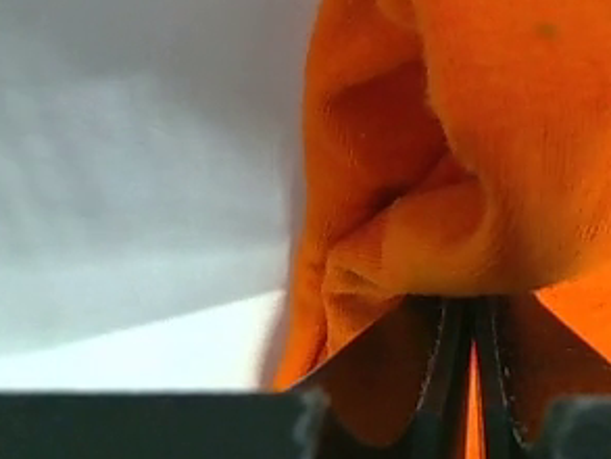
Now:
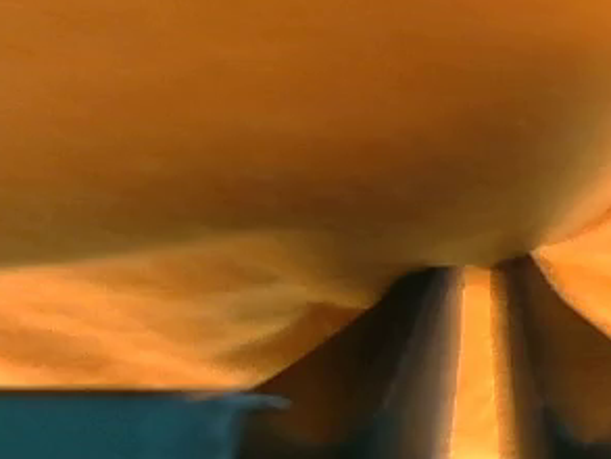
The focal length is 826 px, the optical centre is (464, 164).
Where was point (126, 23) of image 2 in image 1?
out of view
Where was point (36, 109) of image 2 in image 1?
out of view
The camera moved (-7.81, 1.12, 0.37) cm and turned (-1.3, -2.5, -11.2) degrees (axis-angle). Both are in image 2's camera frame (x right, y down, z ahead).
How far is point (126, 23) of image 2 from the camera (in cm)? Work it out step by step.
In image 1: out of view, so can't triangulate
Depth by eye: about 9.3 cm
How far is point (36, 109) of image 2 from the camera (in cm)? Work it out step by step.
In image 1: out of view, so can't triangulate
Depth by eye: about 9.5 cm
